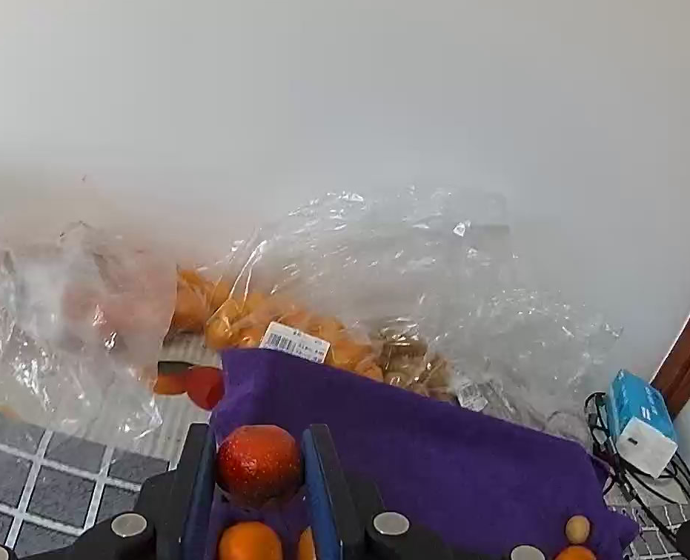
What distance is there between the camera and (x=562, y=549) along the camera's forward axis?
30.5 centimetres

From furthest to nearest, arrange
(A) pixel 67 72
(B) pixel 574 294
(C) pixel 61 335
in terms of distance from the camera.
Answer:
1. (B) pixel 574 294
2. (A) pixel 67 72
3. (C) pixel 61 335

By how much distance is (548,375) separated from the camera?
484 millimetres

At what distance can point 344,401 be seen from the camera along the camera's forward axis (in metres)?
0.356

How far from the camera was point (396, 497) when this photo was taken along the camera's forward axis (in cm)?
30.6

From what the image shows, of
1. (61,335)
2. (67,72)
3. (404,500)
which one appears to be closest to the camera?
(61,335)

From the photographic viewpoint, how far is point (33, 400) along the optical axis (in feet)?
0.786

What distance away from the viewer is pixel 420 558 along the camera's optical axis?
0.067m

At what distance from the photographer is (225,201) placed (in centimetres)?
43.7

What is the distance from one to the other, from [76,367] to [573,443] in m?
0.440

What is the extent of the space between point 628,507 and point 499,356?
0.774 feet

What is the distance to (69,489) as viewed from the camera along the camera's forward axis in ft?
0.694

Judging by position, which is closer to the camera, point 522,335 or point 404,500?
point 404,500

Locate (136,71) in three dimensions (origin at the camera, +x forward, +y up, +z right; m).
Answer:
(0.373, 0.207, -0.189)

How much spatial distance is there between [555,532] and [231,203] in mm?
432

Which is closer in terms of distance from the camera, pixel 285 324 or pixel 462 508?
pixel 462 508

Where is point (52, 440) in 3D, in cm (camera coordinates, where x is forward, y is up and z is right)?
(22.9, -9.9, -18.0)

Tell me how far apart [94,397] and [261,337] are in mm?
160

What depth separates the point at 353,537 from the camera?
0.072m

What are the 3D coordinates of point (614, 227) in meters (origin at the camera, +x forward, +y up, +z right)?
(0.506, 0.072, 0.347)

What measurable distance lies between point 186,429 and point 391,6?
41.5 centimetres

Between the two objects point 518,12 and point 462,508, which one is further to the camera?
point 518,12

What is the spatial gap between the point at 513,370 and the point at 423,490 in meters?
0.196
